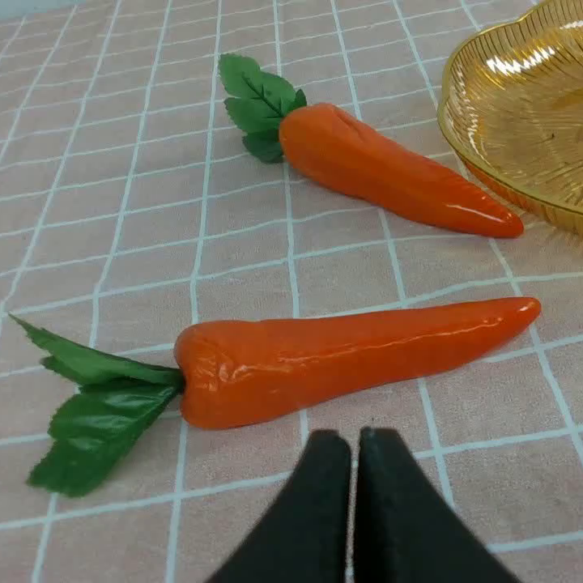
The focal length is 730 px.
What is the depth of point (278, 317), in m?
0.326
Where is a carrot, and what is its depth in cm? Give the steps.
Position in the image: (329, 144)
Edge pixels: (344, 193), (377, 133)
Apparent size = √((377 - 344)² + (193 - 133)²) = 68 px
Physical size ≈ 3.4 cm
Distance = focal length · physical size / apparent size = 730 · 3.4 / 68 = 36.5 cm
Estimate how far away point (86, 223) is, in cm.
41.0
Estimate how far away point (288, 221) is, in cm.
37.9
